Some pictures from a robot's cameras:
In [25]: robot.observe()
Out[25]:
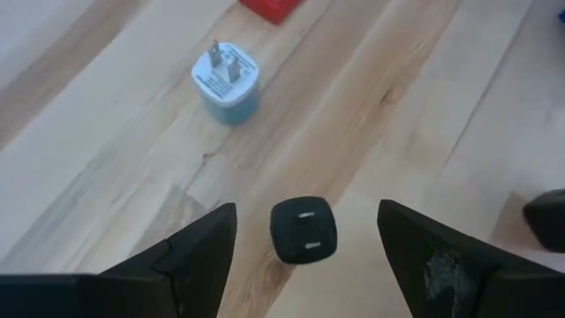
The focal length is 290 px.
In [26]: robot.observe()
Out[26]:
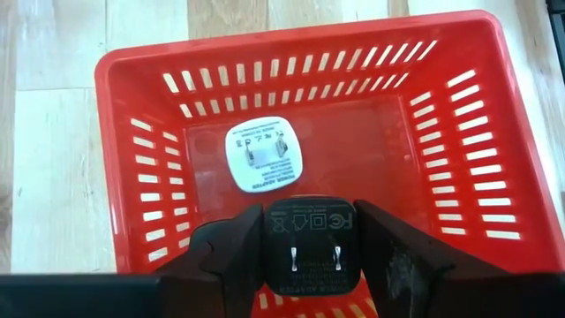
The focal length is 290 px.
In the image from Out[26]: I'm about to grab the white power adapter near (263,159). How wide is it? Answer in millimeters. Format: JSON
{"answer_mm": 30}
